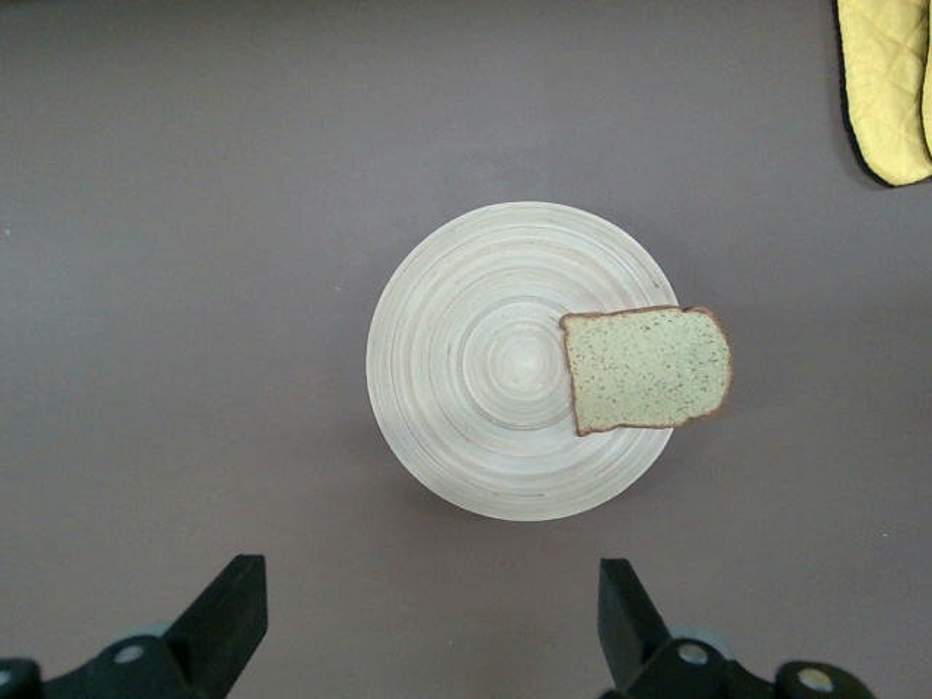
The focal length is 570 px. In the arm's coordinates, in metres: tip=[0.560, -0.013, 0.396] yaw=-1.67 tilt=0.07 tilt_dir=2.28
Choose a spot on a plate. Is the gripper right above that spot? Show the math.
Plate: at (468, 377)
Spot straight below the gripper: (479, 364)
Offset right in the image ≈ -0.011 m
Offset up in the image ≈ -0.012 m
Image right, in the arm's axes = (cos(yaw), sin(yaw)) = (cos(-1.67), sin(-1.67)) = (-0.099, -0.995)
Image up, in the arm's axes = (-sin(yaw), cos(yaw)) = (0.995, -0.099)
Move = offset right × image right + offset up × image up = -0.011 × (-0.099, -0.995) + (-0.012) × (0.995, -0.099) = (-0.011, 0.012) m
Goal = tip + move = (0.560, -0.013) + (-0.011, 0.012) = (0.549, -0.001) m
Distance to move = √((-0.011)² + 0.012²) = 0.016 m
Lined up (within 0.02 m)? 0.016 < 0.02, so yes
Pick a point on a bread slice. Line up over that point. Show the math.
Bread slice: at (648, 367)
Spot straight below the gripper: (479, 364)
Offset right in the image ≈ 0.152 m
Offset up in the image ≈ 0.001 m
Image right, in the arm's axes = (cos(yaw), sin(yaw)) = (cos(-1.67), sin(-1.67)) = (-0.099, -0.995)
Image up, in the arm's axes = (-sin(yaw), cos(yaw)) = (0.995, -0.099)
Move = offset right × image right + offset up × image up = 0.152 × (-0.099, -0.995) + 0.001 × (0.995, -0.099) = (-0.014, -0.151) m
Goal = tip + move = (0.560, -0.013) + (-0.014, -0.151) = (0.546, -0.164) m
Distance to move = √((-0.014)² + (-0.151)²) = 0.152 m
Lined up before the move (within 0.02 m)? 0.152 ≥ 0.02, so no
